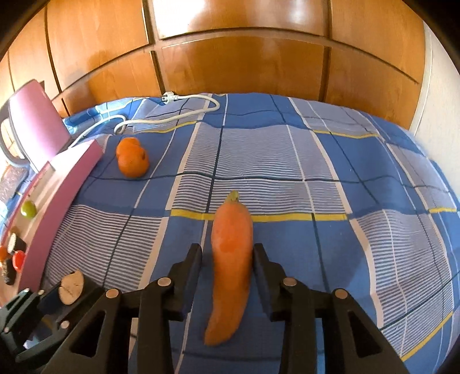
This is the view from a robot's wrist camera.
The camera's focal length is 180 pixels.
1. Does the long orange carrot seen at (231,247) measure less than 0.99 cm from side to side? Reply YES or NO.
NO.
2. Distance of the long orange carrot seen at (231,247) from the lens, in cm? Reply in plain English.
The long orange carrot seen at (231,247) lies at roughly 10.5 cm from the camera.
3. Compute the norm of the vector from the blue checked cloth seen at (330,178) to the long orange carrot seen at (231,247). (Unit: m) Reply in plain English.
Straight-line distance, the blue checked cloth seen at (330,178) to the long orange carrot seen at (231,247): 0.138 m.
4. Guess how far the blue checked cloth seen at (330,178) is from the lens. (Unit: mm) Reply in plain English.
Measured from the camera, the blue checked cloth seen at (330,178) is 168 mm away.
